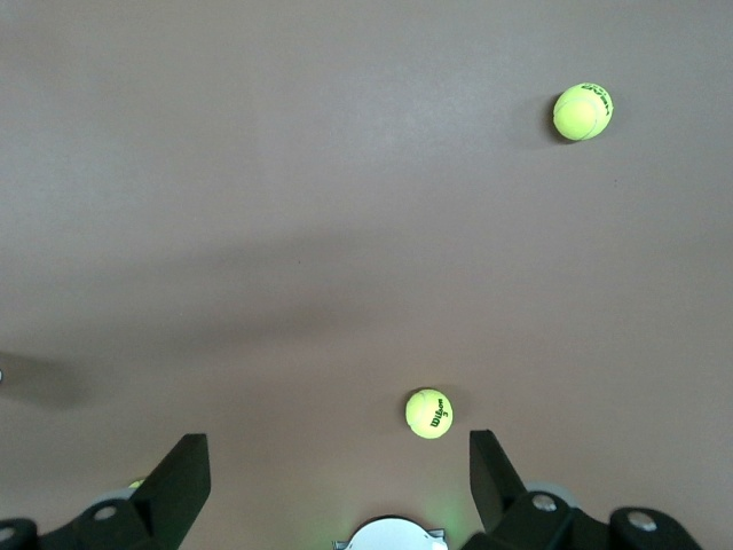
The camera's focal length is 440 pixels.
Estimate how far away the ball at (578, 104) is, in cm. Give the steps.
Actual size ≈ 6.4 cm
Edge pixels: (568, 89), (597, 133)
Size in the image = √((597 - 568)² + (133 - 89)²) = 53 px
Depth = focal length × actual size / size in the image = 440 × 6.4 / 53 = 53.1 cm
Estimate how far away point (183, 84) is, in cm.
56.5
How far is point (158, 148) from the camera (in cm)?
58.5
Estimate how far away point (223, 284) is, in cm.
63.3
